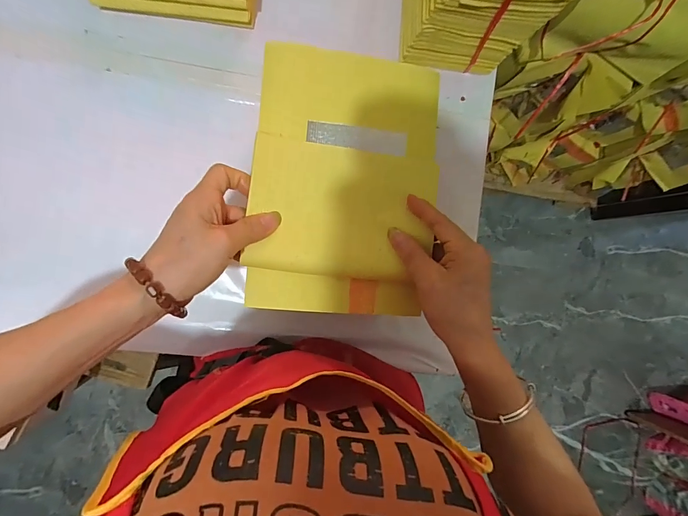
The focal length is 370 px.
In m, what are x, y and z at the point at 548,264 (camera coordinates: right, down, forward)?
(0.839, 0.029, 1.498)

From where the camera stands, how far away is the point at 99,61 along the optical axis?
0.398 m

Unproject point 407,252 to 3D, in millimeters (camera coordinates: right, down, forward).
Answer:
(52, -5, 302)

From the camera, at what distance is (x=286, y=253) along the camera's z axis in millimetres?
299

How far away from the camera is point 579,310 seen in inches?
57.62

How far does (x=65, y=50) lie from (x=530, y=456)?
58.4 cm

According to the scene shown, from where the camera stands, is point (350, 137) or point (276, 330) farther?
point (276, 330)

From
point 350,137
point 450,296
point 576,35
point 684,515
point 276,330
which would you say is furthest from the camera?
point 684,515

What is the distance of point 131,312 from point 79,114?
12.04 inches

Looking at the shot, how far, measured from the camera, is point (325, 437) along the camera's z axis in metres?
0.183

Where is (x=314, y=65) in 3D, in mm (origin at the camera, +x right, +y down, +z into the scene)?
(-25, -165, 312)

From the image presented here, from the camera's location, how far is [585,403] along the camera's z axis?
1556 mm

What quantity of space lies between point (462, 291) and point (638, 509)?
2081mm

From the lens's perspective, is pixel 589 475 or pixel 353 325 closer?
pixel 353 325

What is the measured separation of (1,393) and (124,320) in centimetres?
7.4

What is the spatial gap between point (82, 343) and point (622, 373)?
1.951m

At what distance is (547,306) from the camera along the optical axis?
1.500 meters

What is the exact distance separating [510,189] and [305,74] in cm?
119.9

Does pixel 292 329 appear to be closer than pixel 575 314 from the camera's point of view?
Yes

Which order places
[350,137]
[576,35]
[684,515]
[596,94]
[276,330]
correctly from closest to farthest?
[350,137] < [276,330] < [576,35] < [596,94] < [684,515]

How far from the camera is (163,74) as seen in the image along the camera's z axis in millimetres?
422

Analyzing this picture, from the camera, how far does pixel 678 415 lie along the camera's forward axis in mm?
1452

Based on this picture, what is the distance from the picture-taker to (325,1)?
0.464 metres
